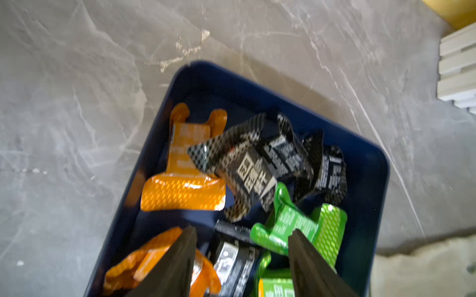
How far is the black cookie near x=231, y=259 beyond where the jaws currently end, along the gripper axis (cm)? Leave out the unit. 2.4
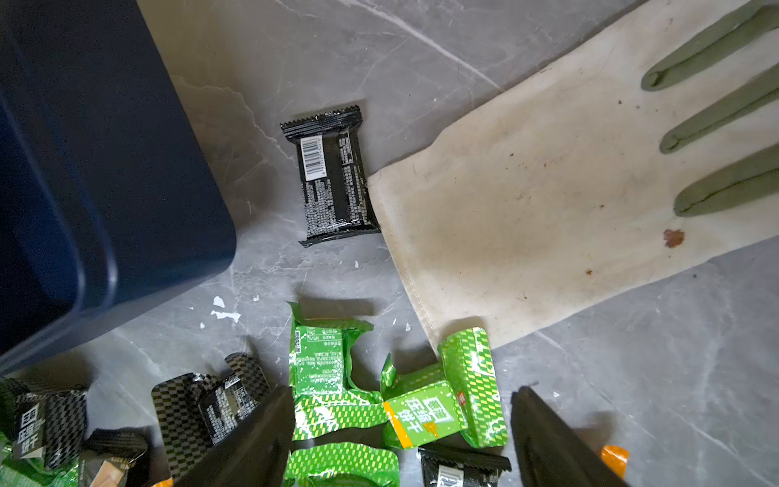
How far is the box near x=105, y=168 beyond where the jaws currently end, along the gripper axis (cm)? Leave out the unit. 4.6
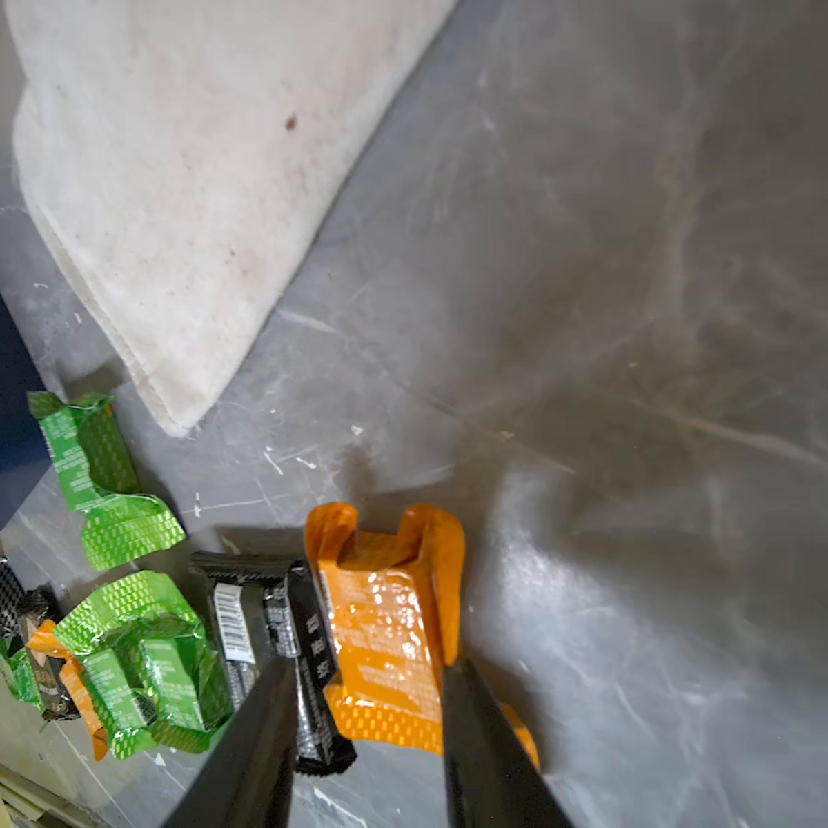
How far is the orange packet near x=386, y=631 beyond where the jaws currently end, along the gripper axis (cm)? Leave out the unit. 2.2
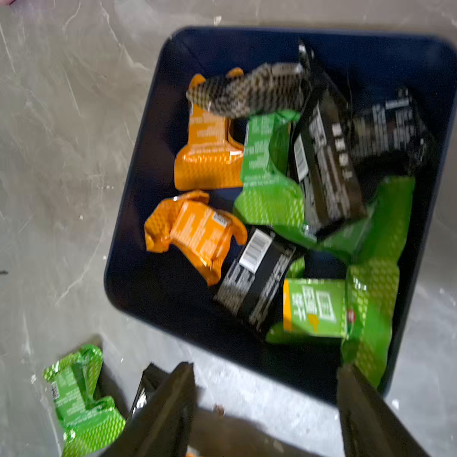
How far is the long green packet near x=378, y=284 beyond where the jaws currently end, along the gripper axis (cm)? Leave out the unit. 6.1
